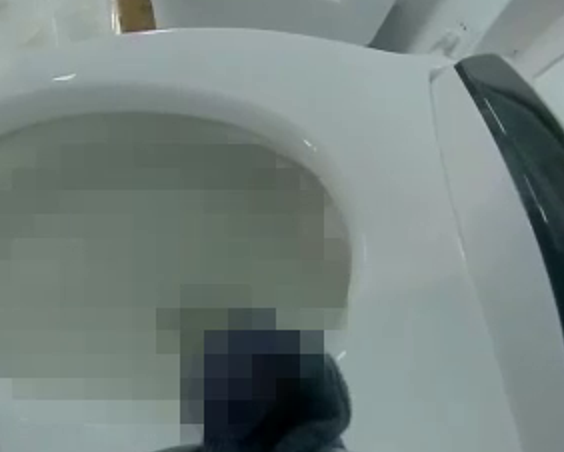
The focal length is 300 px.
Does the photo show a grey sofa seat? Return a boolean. false
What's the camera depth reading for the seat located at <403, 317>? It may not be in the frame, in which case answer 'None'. 6.2 in
